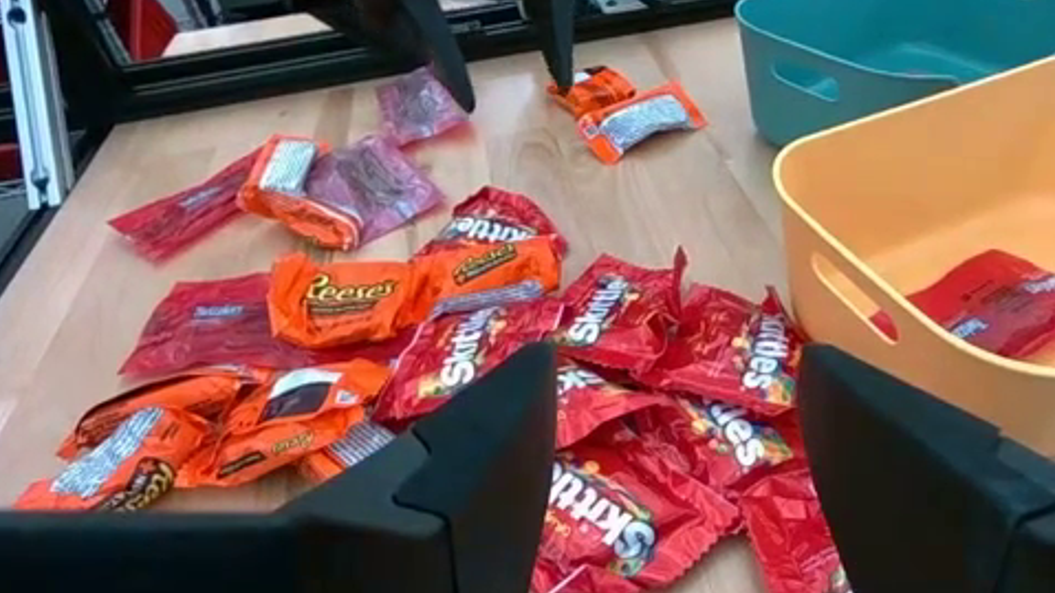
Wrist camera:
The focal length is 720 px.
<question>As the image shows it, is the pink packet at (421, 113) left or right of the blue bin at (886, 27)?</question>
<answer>left</answer>
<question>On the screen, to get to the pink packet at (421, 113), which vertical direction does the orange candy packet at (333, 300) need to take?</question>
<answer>up</answer>
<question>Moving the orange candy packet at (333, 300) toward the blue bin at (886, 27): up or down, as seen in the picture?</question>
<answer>up</answer>
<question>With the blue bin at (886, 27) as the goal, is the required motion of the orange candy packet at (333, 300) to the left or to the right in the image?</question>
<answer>right</answer>
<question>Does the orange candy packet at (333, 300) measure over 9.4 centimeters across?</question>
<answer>nope</answer>
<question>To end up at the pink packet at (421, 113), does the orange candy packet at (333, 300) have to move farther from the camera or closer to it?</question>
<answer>farther</answer>
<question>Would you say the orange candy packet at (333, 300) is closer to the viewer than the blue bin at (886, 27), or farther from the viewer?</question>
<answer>closer</answer>
